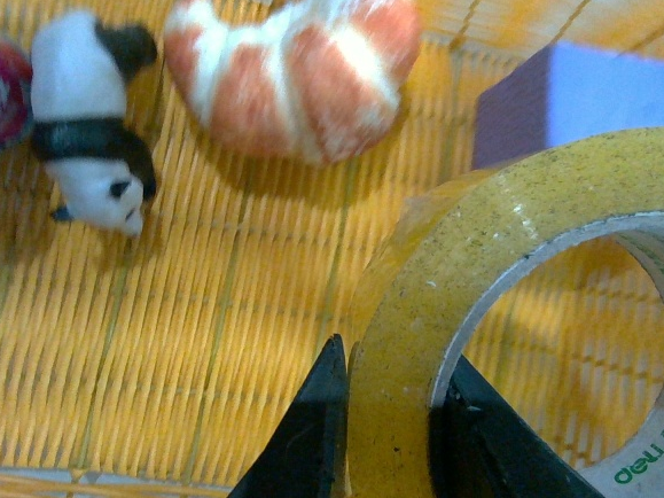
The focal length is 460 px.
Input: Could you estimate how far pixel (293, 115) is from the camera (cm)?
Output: 16.5 cm
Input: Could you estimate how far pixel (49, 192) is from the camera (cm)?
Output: 19.5 cm
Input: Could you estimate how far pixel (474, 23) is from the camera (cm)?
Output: 21.1 cm
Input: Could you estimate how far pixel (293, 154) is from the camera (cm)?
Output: 17.9 cm
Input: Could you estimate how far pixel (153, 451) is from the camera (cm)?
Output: 19.2 cm
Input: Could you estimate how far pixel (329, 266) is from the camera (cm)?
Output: 20.6 cm
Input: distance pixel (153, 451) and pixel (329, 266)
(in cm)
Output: 10.8 cm
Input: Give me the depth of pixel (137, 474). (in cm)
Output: 19.0 cm
